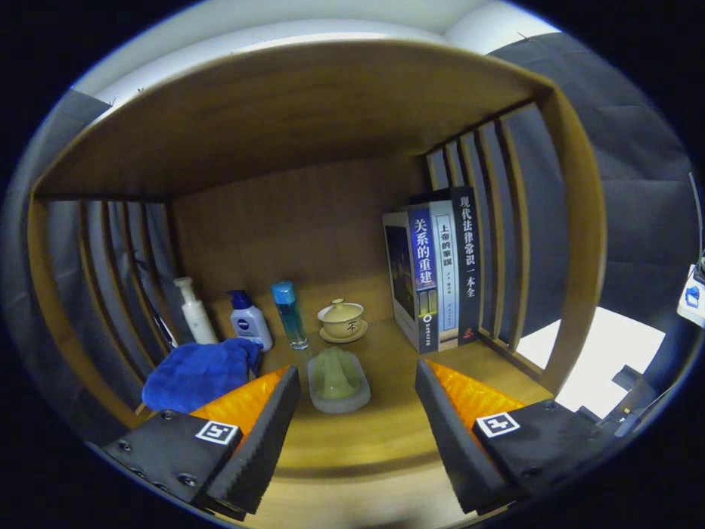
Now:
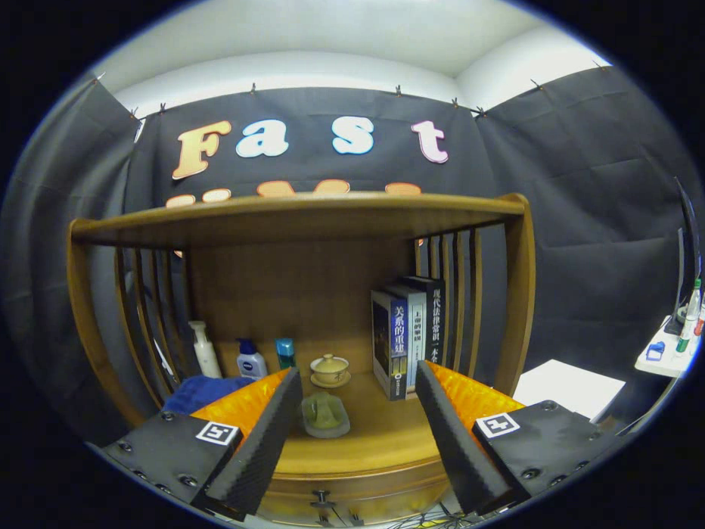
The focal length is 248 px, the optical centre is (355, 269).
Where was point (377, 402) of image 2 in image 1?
[402, 358]
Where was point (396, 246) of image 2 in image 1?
[406, 163]
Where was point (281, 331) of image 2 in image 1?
[278, 277]
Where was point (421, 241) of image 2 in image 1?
[434, 154]
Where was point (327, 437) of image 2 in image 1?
[341, 411]
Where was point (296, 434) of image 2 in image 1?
[301, 410]
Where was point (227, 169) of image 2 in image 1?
hidden
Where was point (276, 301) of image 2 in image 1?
[270, 242]
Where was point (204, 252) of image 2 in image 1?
[186, 200]
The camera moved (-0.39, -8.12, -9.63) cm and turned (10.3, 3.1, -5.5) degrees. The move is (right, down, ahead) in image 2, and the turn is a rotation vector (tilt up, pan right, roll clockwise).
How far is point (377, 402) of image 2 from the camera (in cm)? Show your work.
Same point in image 1: (402, 358)
Lens distortion: too large to triangulate
Depth by eye ≈ 44.2 cm
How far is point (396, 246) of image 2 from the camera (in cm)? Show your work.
Same point in image 1: (406, 163)
Lens distortion: too large to triangulate
Depth by eye ≈ 59.9 cm
